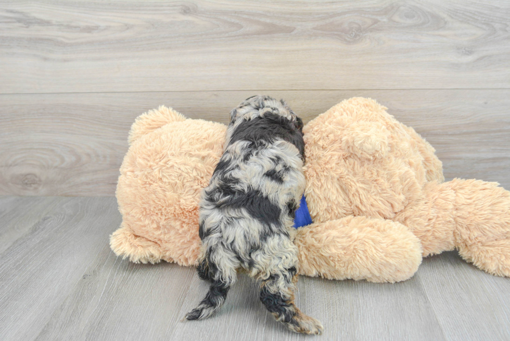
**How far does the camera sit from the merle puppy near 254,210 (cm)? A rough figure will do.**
71

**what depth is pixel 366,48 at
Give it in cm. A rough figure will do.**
91

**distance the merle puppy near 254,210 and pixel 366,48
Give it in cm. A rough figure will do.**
38

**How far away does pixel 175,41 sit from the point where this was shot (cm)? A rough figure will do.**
94

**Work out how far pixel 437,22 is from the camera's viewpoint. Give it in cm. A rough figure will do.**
89

